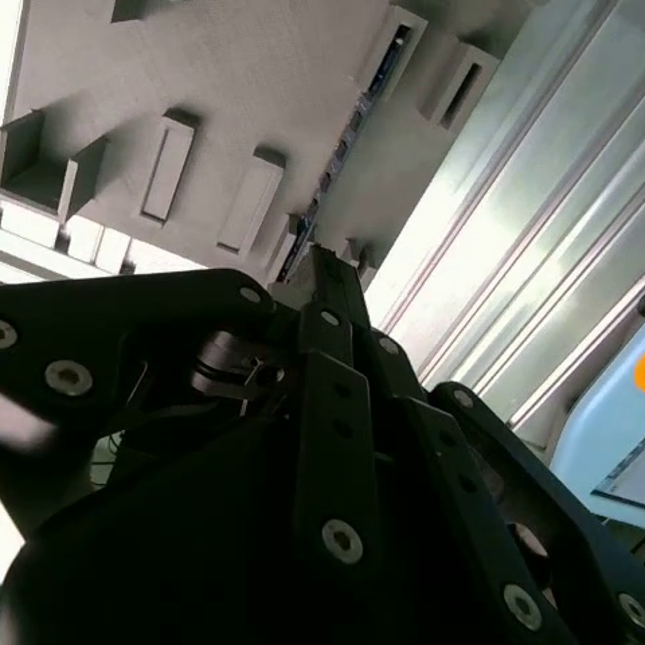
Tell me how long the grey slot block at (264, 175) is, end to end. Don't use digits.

two inches

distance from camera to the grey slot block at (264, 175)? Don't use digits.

eleven inches

